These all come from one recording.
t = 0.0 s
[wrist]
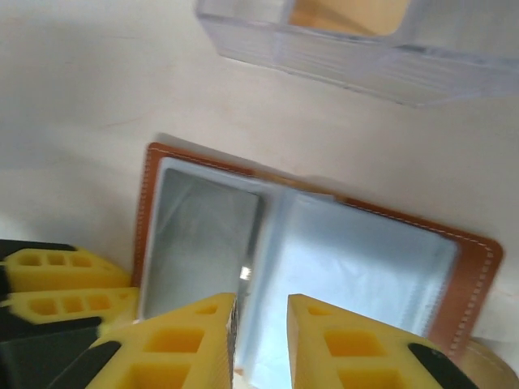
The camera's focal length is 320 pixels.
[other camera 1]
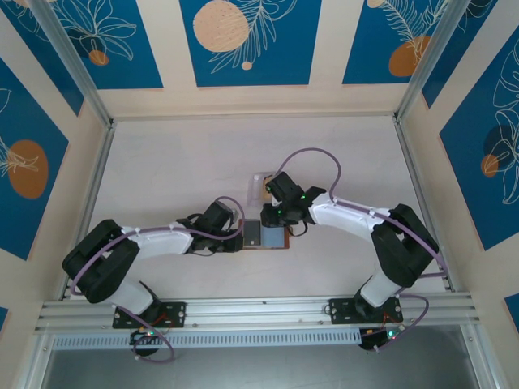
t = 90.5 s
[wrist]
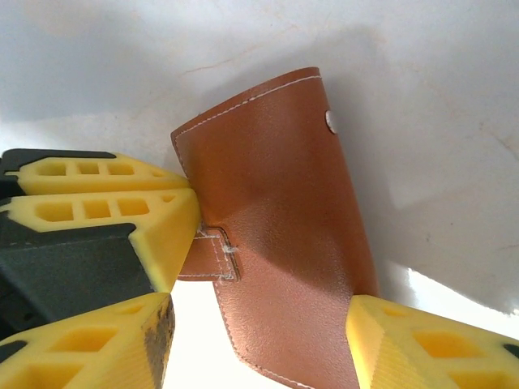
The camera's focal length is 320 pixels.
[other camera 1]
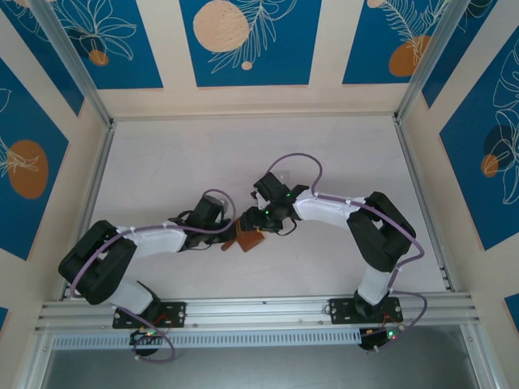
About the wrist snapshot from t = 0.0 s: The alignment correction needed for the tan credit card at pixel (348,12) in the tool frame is 34 millimeters to the right and 81 millimeters up.
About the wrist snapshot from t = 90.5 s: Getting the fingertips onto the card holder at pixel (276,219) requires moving 4 millimeters to the right, 20 millimeters up and 18 millimeters forward.
